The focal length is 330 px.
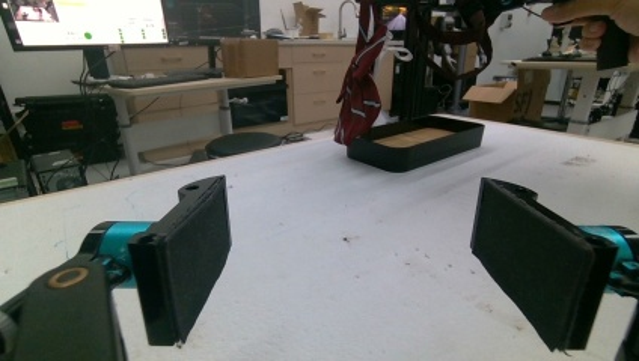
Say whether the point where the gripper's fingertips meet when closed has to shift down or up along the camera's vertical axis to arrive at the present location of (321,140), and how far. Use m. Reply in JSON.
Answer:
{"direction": "up", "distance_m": 0.069}

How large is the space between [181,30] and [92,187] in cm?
158.6

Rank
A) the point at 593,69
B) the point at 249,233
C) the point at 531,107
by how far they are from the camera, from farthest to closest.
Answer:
1. the point at 531,107
2. the point at 593,69
3. the point at 249,233

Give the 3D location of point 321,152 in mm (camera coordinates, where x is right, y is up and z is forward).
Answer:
(3, 39, 452)

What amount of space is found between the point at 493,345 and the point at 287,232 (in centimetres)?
15.5

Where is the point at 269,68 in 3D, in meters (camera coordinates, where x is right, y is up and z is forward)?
(-0.261, 0.577, 1.677)

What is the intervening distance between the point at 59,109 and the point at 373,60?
2435 millimetres

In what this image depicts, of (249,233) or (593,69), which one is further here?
(593,69)

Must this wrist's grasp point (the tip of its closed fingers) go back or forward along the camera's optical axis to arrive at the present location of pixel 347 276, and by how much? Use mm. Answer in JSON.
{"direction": "forward", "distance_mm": 95}

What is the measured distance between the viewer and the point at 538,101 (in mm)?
2223

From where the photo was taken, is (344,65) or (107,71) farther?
(344,65)

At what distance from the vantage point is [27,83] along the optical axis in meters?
2.25

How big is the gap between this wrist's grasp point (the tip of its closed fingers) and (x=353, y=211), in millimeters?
180

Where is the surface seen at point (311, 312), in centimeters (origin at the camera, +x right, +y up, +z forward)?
(-0.5, -7.3, 18.0)

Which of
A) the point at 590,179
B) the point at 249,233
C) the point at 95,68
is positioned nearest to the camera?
the point at 249,233

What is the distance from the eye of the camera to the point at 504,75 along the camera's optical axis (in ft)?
12.26

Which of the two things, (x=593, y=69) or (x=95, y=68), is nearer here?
(x=95, y=68)

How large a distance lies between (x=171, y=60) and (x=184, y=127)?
710mm

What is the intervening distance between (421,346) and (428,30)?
0.35 metres

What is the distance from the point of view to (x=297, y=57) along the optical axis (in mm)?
2782

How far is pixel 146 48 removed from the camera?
214.7 cm

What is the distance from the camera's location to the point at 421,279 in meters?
0.20

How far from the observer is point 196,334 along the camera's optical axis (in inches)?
6.56

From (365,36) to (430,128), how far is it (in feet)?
0.76

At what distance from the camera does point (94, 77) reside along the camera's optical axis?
4.811ft

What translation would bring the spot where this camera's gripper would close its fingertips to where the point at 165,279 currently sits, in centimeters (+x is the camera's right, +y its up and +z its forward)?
(-4.1, -1.3, -4.7)

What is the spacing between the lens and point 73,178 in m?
1.33
